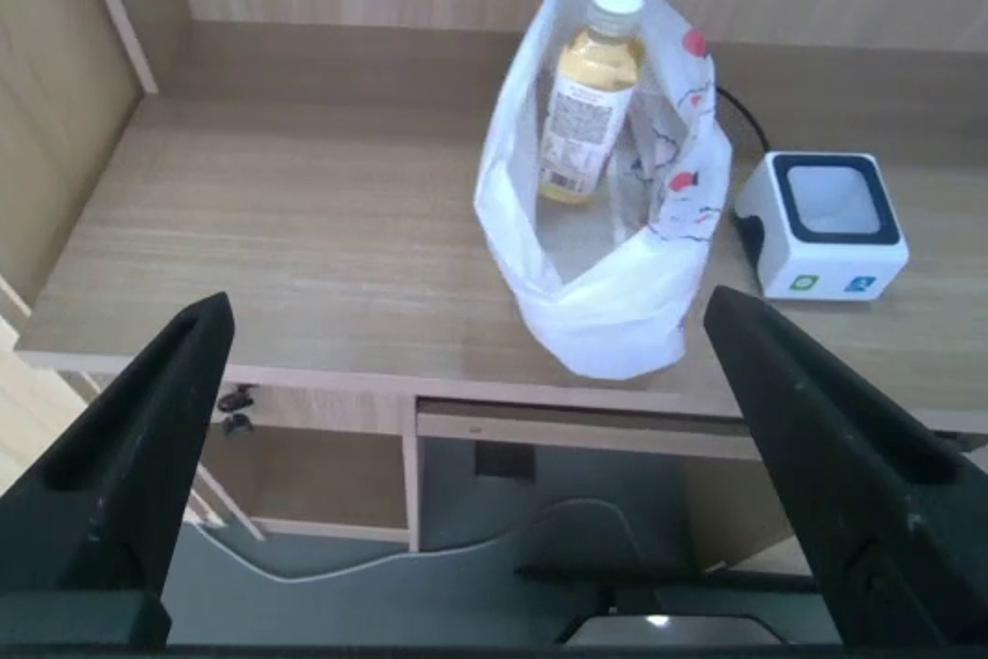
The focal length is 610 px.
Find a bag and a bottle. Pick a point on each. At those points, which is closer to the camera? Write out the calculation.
Bag: at (597, 325), depth ≈ 41.1 cm
Bottle: at (601, 59), depth ≈ 45.6 cm
Comparison: 41.1 < 45.6
Answer: bag
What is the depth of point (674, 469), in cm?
117.9
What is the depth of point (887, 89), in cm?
66.5
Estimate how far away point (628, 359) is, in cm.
43.7
